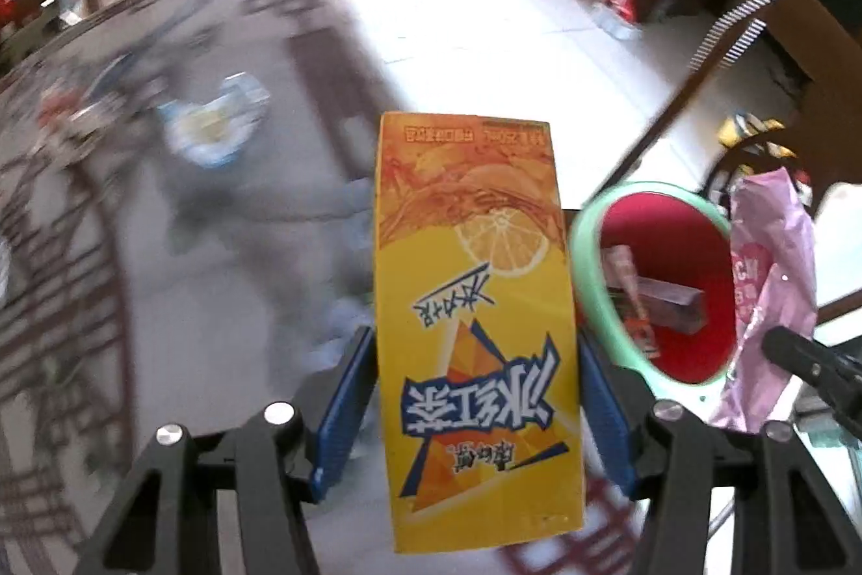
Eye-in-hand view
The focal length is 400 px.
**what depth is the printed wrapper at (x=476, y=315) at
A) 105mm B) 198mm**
A)

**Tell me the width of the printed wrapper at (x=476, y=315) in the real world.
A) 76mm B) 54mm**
B)

